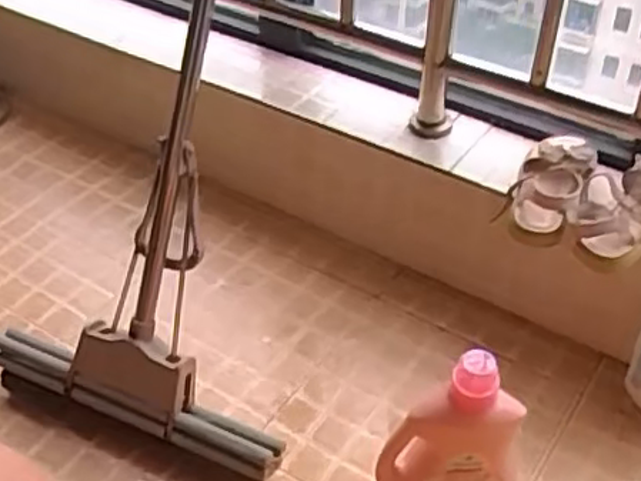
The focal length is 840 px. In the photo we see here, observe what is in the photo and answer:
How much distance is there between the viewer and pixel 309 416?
1075 mm

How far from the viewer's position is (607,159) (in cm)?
112.2

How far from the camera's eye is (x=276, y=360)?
3.869ft

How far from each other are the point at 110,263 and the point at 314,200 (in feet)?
1.077

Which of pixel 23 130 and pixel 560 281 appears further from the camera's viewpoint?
pixel 23 130

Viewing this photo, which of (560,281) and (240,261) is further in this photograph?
(240,261)

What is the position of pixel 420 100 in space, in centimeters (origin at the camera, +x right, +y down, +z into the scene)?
(15.0, -21.0, 126.3)

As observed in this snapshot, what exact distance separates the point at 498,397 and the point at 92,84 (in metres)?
0.961

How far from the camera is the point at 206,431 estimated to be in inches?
38.43

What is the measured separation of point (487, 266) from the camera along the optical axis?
1.171 meters

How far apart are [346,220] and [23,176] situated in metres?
0.555

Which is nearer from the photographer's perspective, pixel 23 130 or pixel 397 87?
pixel 397 87

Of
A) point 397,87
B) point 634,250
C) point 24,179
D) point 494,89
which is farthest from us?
point 24,179

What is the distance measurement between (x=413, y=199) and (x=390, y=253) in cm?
12.8

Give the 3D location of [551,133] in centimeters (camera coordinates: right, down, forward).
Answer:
(32.1, -14.8, 116.1)

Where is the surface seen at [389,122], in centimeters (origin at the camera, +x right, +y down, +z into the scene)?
(10.2, -17.6, 125.2)

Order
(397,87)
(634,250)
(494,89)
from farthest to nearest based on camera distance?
(397,87)
(494,89)
(634,250)

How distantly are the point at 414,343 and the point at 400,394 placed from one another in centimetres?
8.6

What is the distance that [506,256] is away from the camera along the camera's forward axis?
1.128 meters

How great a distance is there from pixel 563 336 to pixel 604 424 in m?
0.138

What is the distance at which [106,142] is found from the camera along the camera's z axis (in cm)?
154.6

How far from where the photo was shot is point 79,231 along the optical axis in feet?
4.480

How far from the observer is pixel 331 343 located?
47.69 inches
